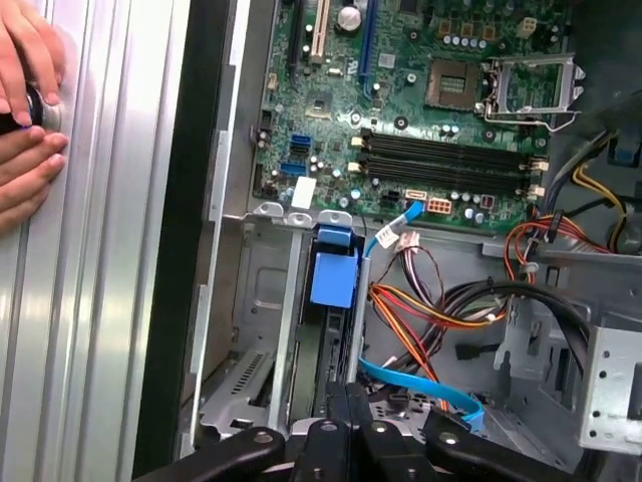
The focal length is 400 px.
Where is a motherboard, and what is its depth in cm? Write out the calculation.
Pixel: (399, 102)
Endpoints: (260, 116), (551, 116)
Apparent size = 551 - 260 = 291 px
Actual size ≈ 24.0 cm
Depth = focal length * actual size / apparent size = 400 * 24.0 / 291 = 33.0 cm
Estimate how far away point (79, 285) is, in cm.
37.4
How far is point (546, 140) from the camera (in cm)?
33.2
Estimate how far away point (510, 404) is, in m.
0.338
